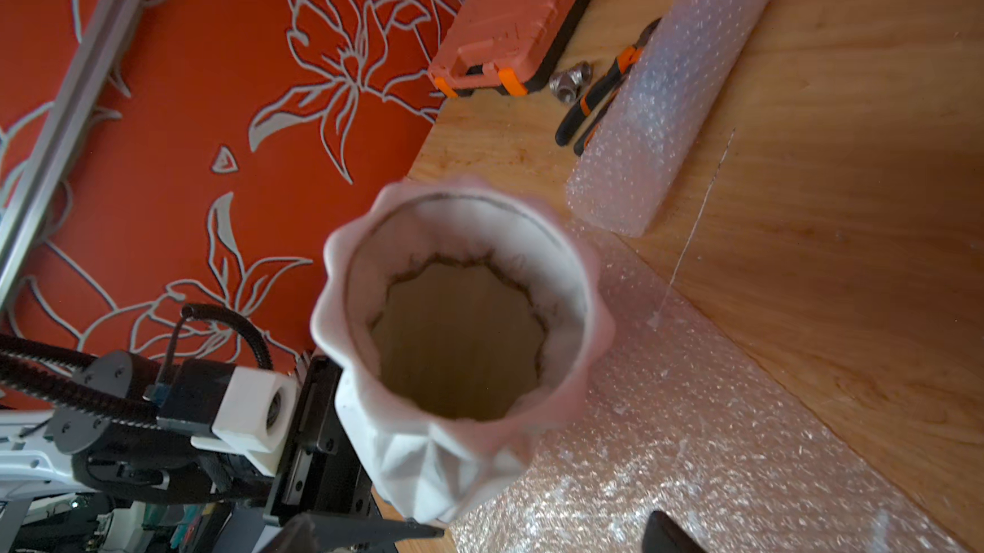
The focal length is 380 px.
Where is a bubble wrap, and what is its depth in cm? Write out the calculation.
Position in the image: (637, 150)
Edges: (628, 76), (705, 117)
Span in pixels = √((705 − 628)² + (117 − 76)²) = 87 px
Real span ≈ 7.5 cm
Depth = focal length × real span ÷ span in pixels = 380 × 7.5 ÷ 87 = 32.8 cm
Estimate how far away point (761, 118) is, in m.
0.322
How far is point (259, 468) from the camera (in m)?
0.238
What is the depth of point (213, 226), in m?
0.630
